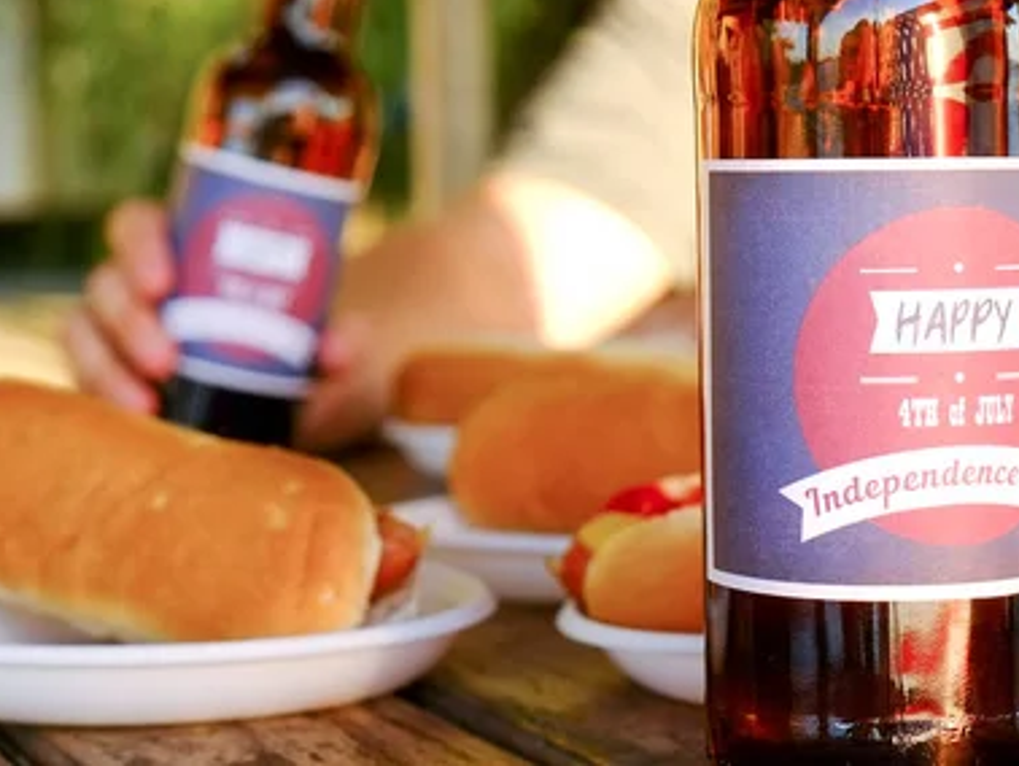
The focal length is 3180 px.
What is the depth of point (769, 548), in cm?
62.3
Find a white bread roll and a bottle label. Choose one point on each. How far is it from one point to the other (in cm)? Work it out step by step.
White bread roll: pixel (149, 521), depth ≈ 74.4 cm
Bottle label: pixel (880, 376), depth ≈ 61.2 cm
Gap in the image plane ≈ 16.3 cm
Depth gap = 74.4 - 61.2 = 13.2 cm
Total distance = sqrt(gap in the image plane^2 + depth gap^2) = sqrt(16.3^2 + 13.2^2) = 21.0 cm
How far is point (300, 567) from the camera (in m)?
0.728
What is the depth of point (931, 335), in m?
0.610
